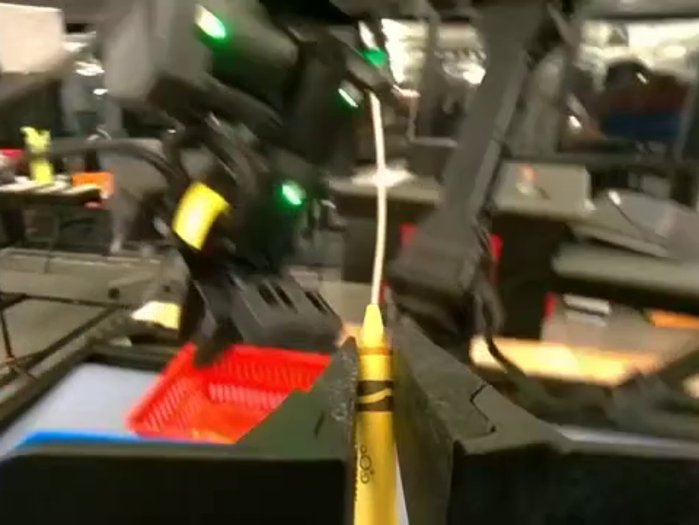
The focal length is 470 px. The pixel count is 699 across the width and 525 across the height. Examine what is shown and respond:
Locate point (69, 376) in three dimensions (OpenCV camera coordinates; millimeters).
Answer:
(-281, 115, 448)

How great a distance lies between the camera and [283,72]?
21.7 cm

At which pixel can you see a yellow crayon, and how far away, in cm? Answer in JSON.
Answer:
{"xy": [370, 409], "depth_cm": 9.2}

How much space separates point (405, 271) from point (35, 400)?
13.91 inches

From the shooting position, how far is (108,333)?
0.512 meters

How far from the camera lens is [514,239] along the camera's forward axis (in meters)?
0.734

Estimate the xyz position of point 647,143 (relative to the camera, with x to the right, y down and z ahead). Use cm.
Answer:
(193.1, -77.4, 323.1)

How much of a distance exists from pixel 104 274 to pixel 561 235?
9.902 feet

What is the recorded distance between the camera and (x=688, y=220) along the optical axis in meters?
0.859

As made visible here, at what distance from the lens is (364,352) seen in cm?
9.3

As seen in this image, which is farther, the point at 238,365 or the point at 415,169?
the point at 415,169

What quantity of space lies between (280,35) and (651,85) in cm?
364.6

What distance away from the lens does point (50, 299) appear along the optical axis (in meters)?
2.603

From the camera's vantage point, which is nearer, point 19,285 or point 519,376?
point 519,376

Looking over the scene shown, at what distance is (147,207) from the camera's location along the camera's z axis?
0.757ft

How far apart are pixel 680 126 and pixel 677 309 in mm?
3020

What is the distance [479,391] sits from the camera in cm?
7.5

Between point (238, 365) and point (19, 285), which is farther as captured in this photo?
point (19, 285)
